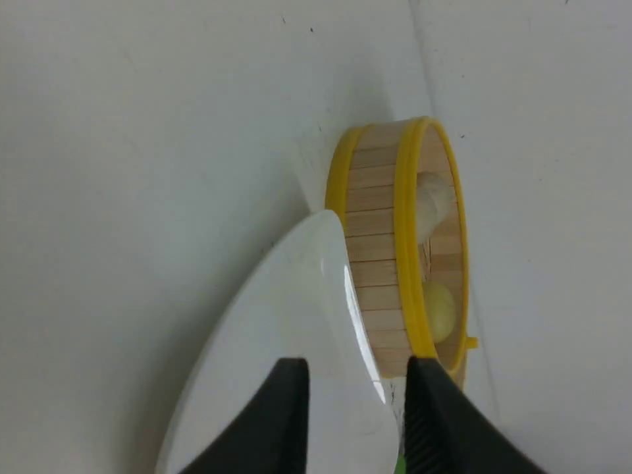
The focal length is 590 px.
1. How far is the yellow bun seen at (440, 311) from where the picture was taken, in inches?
About 21.7in.
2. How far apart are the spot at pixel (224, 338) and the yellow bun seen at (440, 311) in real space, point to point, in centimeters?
30.8cm or so.
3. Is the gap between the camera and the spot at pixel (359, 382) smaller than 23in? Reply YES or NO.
YES
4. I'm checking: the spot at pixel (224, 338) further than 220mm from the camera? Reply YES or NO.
YES
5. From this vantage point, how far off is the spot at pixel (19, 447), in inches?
About 7.4in from the camera.
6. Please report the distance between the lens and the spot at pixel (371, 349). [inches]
17.9in from the camera.
